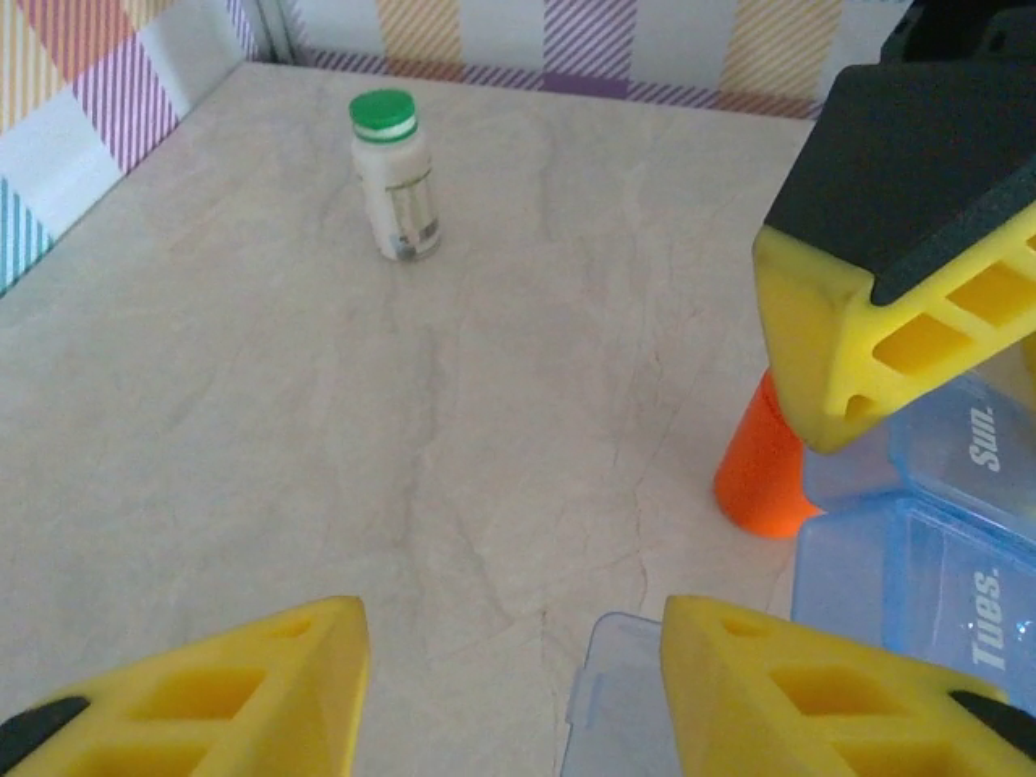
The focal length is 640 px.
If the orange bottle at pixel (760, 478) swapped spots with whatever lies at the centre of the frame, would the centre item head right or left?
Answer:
right
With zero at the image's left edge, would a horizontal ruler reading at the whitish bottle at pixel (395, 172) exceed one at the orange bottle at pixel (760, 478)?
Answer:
no
